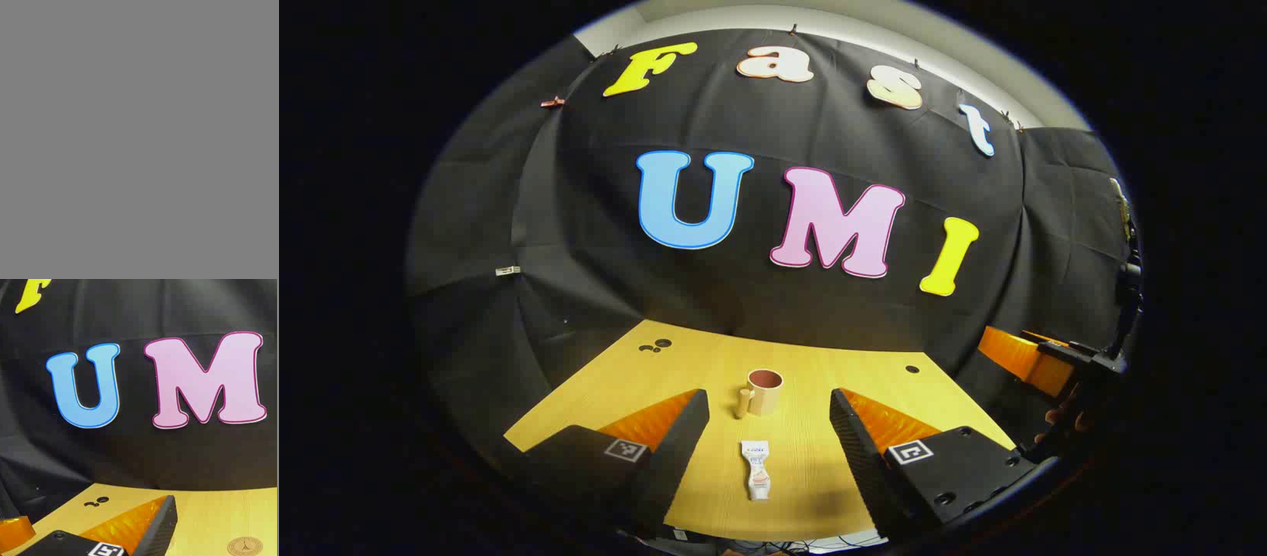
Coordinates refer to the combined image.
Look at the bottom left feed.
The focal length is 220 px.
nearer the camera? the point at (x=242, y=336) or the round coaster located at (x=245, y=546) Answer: The round coaster located at (x=245, y=546)
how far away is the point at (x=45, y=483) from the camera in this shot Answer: 96.4 cm
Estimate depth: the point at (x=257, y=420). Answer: 58.4 cm
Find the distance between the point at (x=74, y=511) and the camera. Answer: 74.7 cm
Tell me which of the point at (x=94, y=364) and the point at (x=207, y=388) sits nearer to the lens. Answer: The point at (x=207, y=388)
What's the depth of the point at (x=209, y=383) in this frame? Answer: 59.9 cm
